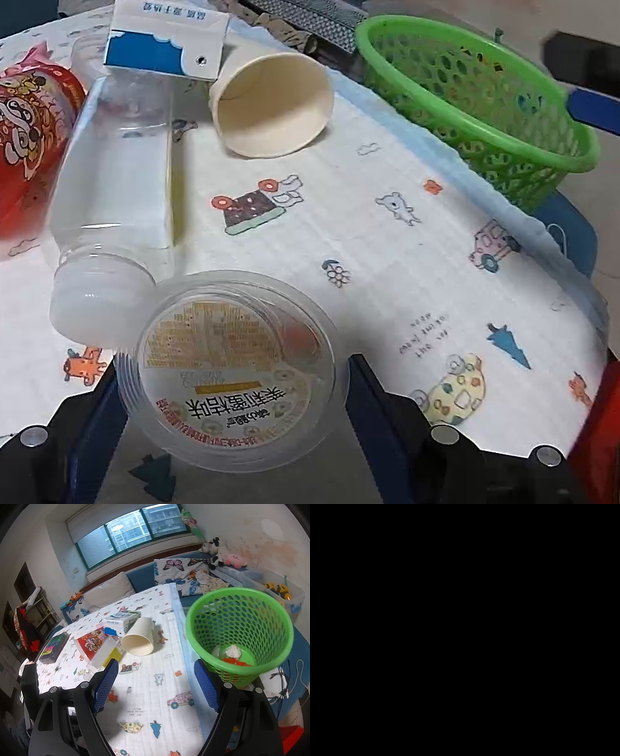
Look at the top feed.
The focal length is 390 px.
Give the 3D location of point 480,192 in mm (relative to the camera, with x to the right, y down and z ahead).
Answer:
(121, -41, 252)

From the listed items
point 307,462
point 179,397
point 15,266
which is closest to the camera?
point 179,397

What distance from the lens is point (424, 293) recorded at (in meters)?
0.188

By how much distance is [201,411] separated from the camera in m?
0.100

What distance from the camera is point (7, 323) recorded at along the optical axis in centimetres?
13.1

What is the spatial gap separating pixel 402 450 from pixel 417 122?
0.267 m

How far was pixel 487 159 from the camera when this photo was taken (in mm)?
265

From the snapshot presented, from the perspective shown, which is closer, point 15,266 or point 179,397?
point 179,397

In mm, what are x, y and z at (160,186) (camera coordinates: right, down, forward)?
(-82, -37, 202)

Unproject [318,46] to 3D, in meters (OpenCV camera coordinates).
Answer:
(0.049, -0.619, 1.058)

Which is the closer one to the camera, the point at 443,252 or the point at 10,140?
the point at 10,140

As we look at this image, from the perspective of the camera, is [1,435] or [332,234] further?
[332,234]

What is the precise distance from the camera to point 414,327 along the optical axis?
0.174m

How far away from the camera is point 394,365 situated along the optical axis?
160mm

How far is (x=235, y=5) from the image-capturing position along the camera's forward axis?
1.009 metres

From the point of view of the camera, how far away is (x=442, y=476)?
0.215ft

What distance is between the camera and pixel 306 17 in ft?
3.392

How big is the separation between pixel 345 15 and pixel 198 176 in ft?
3.242

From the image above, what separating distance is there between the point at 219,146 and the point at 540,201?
29.2 cm

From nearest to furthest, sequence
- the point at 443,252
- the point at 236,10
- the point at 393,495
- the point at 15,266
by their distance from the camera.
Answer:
the point at 393,495
the point at 15,266
the point at 443,252
the point at 236,10

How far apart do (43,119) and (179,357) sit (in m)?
0.152

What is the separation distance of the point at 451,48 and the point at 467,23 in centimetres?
66.1

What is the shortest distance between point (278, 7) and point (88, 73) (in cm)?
109.8
